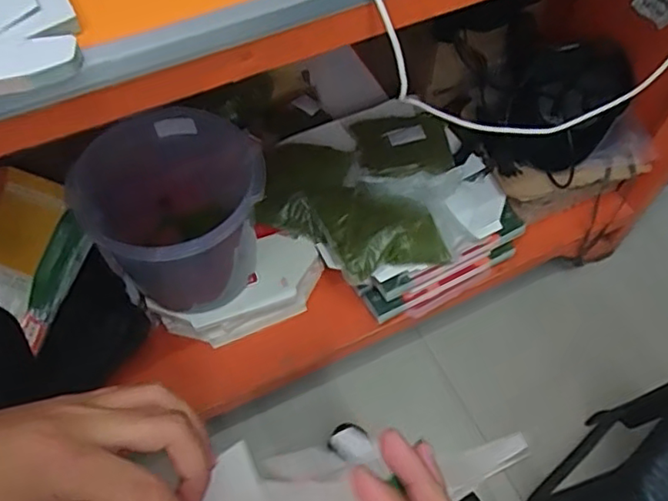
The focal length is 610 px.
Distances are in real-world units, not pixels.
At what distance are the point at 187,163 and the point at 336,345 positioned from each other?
1.230 feet

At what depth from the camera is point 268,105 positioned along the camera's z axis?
4.177 ft

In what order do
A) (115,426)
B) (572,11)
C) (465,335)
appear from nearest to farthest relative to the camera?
(115,426)
(572,11)
(465,335)

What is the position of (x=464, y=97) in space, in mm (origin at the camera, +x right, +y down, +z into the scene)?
(245, -288, 1152)

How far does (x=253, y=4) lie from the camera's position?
42.6 cm

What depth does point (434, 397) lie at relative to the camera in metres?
1.11

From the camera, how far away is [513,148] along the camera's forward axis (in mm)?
1052

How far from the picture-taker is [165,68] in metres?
0.42

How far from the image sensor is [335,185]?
1.02 m

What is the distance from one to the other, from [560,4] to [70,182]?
86.5 centimetres

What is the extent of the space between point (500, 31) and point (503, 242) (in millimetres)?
378

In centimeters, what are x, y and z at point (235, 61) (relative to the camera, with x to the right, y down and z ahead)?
(-7.1, -13.5, 44.0)

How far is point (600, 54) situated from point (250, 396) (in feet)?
2.76

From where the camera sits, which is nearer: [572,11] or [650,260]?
[572,11]

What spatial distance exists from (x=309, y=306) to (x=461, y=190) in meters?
0.32

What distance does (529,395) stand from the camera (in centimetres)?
110.9

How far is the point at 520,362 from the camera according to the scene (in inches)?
45.01

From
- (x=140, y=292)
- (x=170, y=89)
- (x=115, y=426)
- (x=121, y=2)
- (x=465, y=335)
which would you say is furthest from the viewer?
(x=465, y=335)

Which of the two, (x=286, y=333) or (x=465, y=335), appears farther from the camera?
(x=465, y=335)

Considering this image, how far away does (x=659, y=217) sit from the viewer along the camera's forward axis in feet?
4.16

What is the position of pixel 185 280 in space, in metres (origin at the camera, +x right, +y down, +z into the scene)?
(-0.229, 0.046, 0.951)

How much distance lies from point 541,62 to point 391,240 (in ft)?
1.43

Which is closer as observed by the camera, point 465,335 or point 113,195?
point 113,195
